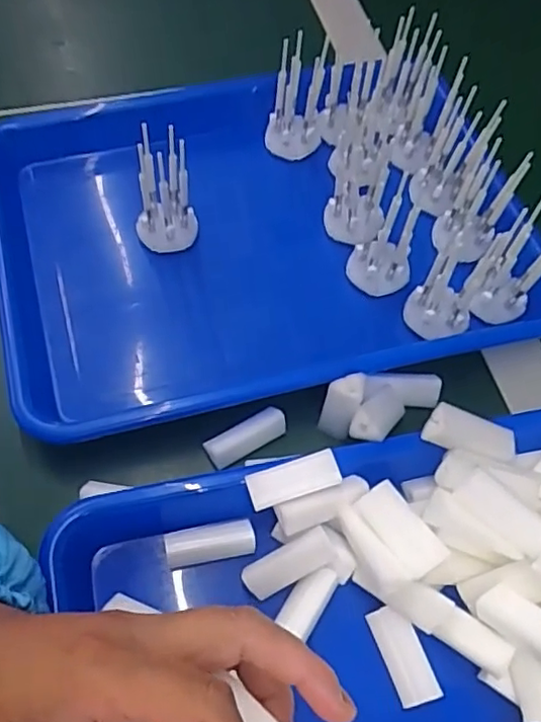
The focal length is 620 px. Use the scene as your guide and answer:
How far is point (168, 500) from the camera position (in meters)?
0.308

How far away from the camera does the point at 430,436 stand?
12.64 inches

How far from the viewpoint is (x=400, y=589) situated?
0.280m

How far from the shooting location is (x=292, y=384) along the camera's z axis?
34.2cm

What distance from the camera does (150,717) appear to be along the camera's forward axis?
0.567 ft

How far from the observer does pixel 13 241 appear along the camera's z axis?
42.3 cm

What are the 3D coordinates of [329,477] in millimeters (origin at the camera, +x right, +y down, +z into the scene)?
(28, 58, 303)

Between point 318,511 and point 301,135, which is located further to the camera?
point 301,135

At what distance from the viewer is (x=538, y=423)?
1.128 feet

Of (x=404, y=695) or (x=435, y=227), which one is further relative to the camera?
(x=435, y=227)

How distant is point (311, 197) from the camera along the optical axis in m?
0.456

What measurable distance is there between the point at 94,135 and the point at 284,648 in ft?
1.232

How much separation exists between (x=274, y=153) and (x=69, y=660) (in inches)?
15.07

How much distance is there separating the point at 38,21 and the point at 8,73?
5.4 centimetres

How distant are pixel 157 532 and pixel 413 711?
0.152 metres

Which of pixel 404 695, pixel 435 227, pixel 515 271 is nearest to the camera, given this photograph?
pixel 404 695

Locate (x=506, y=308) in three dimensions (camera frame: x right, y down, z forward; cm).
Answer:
(14.5, -3.0, 40.3)

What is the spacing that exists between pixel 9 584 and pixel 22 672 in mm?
70

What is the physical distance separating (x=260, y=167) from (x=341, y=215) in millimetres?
86

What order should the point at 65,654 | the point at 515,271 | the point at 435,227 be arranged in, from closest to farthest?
the point at 65,654 → the point at 515,271 → the point at 435,227

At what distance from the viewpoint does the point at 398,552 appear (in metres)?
0.287

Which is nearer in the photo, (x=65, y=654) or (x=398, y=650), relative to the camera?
(x=65, y=654)

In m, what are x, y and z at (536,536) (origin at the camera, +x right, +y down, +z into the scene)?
(0.119, 0.080, 0.281)
